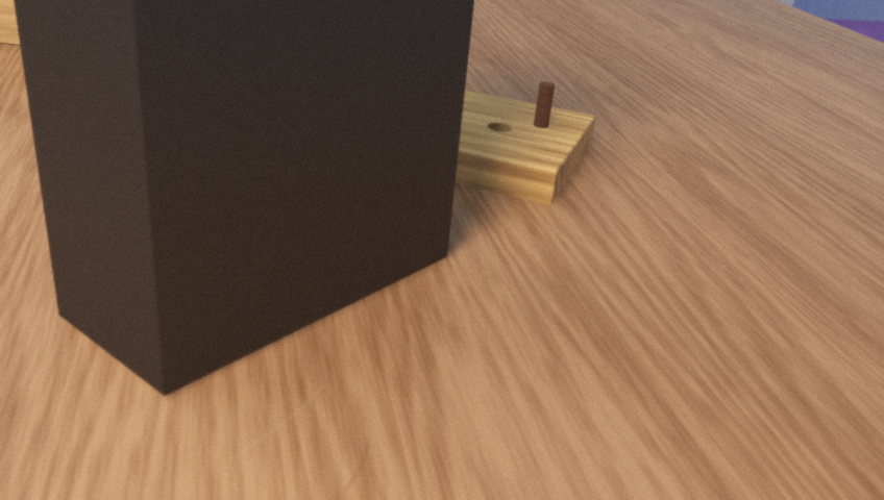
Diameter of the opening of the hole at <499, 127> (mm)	11
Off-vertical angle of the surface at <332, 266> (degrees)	0
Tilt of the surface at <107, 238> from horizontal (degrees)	90
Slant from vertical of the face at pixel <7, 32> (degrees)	0
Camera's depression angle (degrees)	28
